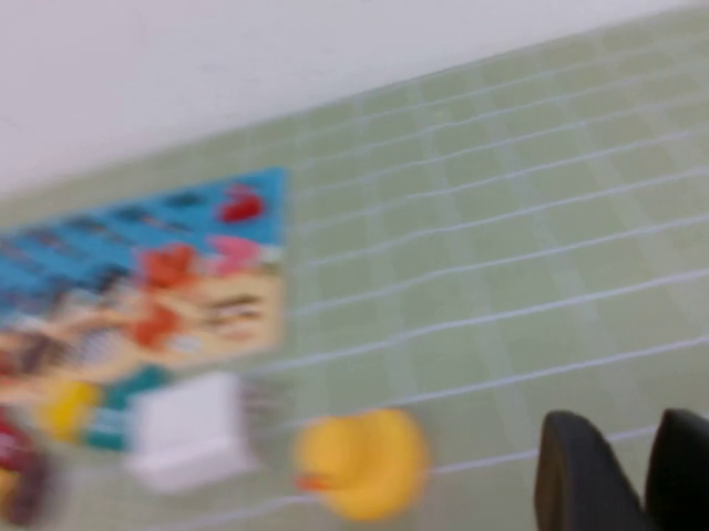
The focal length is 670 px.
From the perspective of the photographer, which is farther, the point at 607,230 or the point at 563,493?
the point at 607,230

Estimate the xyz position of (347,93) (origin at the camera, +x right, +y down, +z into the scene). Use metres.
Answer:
(0.001, -0.154, 0.571)

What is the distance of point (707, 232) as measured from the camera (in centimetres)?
34.6

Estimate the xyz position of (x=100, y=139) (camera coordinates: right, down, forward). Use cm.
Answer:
(-21.6, -11.8, 59.5)

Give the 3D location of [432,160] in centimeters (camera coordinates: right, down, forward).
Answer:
(6.0, -7.8, 46.0)

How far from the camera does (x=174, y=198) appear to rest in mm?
513

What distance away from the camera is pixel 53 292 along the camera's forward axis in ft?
1.542

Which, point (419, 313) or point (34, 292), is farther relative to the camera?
point (34, 292)

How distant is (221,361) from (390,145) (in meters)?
0.210

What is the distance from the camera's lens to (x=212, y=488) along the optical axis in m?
0.320

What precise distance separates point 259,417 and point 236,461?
0.031 meters

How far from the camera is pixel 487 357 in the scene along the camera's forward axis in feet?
1.074

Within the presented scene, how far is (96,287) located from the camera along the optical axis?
1.506 feet

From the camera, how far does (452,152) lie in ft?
1.512

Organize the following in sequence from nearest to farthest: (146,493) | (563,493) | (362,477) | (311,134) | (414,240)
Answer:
(563,493)
(362,477)
(146,493)
(414,240)
(311,134)

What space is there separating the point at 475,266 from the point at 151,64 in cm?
33.8

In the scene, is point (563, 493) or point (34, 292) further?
point (34, 292)

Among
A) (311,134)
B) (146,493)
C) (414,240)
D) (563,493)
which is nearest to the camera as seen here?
(563,493)

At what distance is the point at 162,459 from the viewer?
1.004ft

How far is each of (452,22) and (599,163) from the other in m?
0.199

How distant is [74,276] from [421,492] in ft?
1.009

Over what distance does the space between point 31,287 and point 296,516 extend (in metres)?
0.291

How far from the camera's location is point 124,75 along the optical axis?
55.9 centimetres
